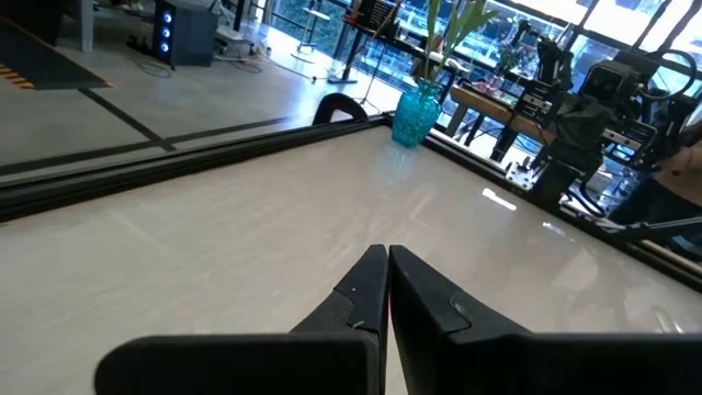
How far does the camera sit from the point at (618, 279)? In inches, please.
Close to 20.7 inches.

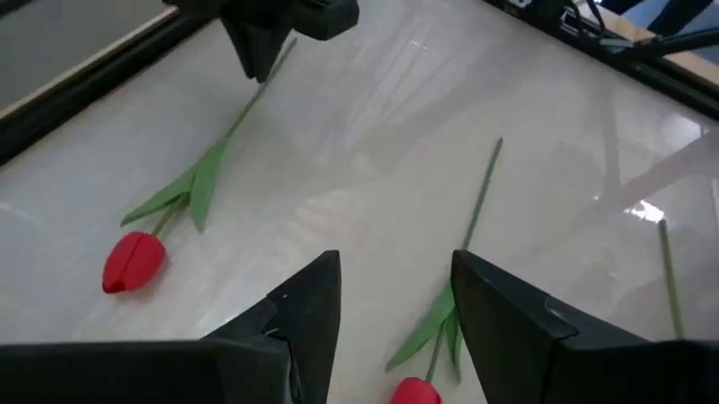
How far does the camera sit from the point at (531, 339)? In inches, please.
Close to 2.5 inches.

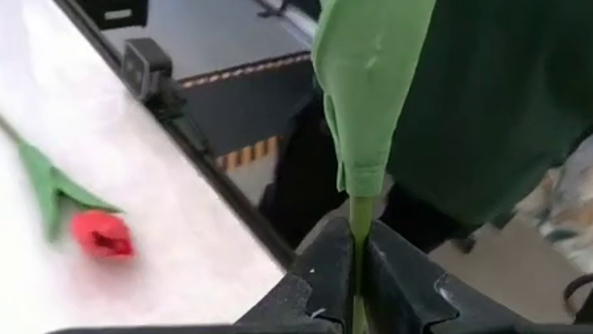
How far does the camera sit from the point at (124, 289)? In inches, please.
Close to 11.6 inches.

